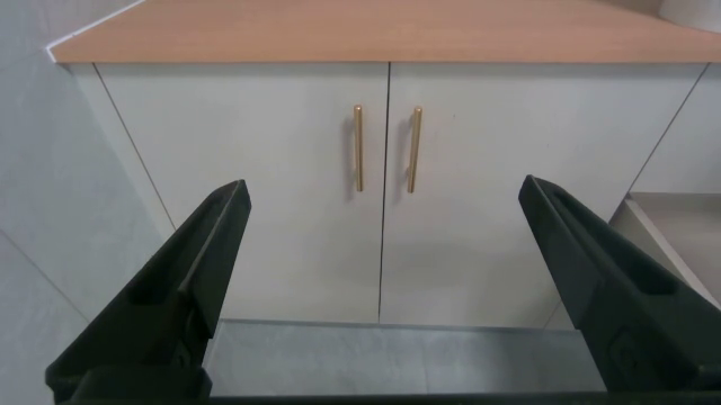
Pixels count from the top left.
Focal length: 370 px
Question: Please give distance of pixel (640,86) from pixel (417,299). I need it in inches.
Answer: about 22.7 inches

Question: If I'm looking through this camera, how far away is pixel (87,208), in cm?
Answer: about 54.2 centimeters

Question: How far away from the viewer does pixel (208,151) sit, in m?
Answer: about 0.580 meters

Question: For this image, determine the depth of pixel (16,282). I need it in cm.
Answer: about 43.7 centimeters

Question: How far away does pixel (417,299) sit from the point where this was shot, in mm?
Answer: about 840 millimeters

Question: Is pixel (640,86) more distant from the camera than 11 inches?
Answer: yes

